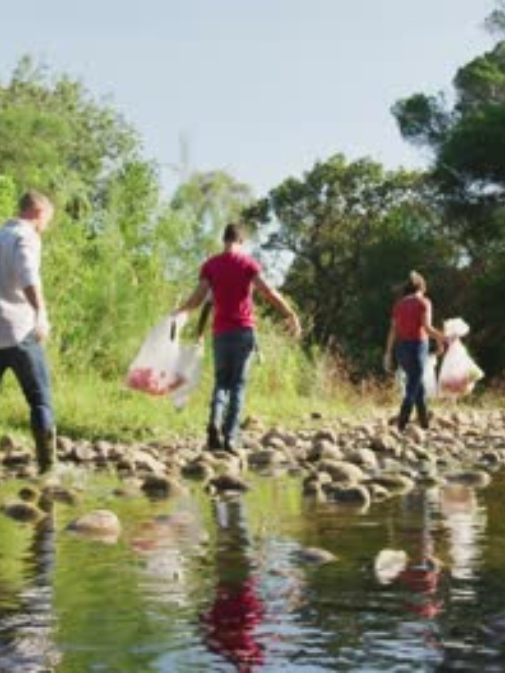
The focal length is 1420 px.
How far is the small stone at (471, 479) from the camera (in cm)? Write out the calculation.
Opposite edges: (447, 477), (491, 480)
Physical size ≈ 27.1 cm
Apparent size = √((491 − 447)² + (480 − 477)²) = 44 px
Distance = focal length × physical size ÷ apparent size = 1420 × 27.1 ÷ 44 = 874.6 cm
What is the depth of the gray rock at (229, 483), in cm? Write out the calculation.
Opposite edges: (208, 483), (248, 484)
Physical size ≈ 23.0 cm
Apparent size = √((248 − 208)² + (484 − 483)²) = 40 px
Distance = focal length × physical size ÷ apparent size = 1420 × 23.0 ÷ 40 = 816.5 cm
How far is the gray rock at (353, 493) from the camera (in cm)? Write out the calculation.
Opposite edges: (331, 495), (371, 495)
Physical size ≈ 20.7 cm
Apparent size = 371 − 331 = 40 px
Distance = focal length × physical size ÷ apparent size = 1420 × 20.7 ÷ 40 = 734.9 cm
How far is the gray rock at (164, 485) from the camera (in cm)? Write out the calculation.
Opposite edges: (140, 486), (183, 488)
Physical size ≈ 24.0 cm
Apparent size = √((183 − 140)² + (488 − 486)²) = 43 px
Distance = focal length × physical size ÷ apparent size = 1420 × 24.0 ÷ 43 = 792.6 cm
